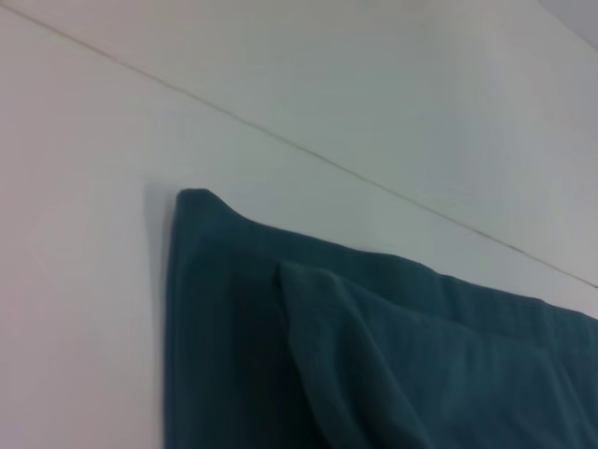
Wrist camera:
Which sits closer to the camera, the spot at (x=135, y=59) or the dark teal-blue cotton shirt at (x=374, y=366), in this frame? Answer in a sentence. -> In this photo, of the spot at (x=135, y=59) and the dark teal-blue cotton shirt at (x=374, y=366), the one closer to the camera is the dark teal-blue cotton shirt at (x=374, y=366).
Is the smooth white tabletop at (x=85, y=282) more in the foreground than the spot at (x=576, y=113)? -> yes
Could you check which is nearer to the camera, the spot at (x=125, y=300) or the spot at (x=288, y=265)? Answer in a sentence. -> Between the spot at (x=125, y=300) and the spot at (x=288, y=265), the one more in the foreground is the spot at (x=125, y=300).
